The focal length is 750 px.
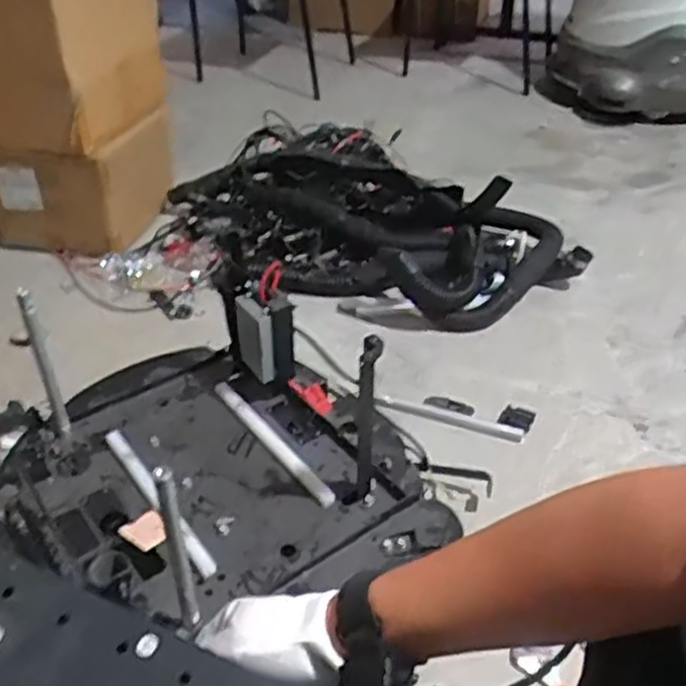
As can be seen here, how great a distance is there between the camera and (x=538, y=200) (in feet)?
6.406

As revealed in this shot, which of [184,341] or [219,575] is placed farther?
[184,341]

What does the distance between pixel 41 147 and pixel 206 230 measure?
0.368 meters

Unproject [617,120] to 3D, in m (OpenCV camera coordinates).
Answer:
(0.860, -0.696, 2.344)

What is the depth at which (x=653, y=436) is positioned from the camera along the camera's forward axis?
1283mm

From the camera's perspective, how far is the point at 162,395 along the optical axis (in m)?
1.183

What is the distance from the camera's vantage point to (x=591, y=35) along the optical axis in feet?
7.666

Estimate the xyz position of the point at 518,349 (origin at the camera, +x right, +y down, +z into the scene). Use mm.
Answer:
(333, 13, 1425)

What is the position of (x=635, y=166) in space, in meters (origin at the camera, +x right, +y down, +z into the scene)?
(0.882, -0.533, 2.256)

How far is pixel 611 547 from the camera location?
38.3 cm

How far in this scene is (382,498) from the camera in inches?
39.61

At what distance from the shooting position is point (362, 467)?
1.023 metres

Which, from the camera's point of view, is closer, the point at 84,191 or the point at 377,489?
the point at 377,489

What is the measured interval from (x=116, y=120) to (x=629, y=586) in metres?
1.451

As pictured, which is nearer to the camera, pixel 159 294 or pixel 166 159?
pixel 159 294

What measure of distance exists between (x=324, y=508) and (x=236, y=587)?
0.512ft

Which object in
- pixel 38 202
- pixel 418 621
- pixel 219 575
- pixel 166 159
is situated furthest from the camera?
pixel 166 159

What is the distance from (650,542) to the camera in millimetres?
372

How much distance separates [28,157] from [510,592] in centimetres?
144.8

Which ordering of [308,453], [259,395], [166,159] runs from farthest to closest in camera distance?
[166,159] → [259,395] → [308,453]

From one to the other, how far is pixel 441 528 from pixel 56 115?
3.569 feet

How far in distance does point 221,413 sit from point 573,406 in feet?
1.958

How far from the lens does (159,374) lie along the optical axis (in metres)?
1.237
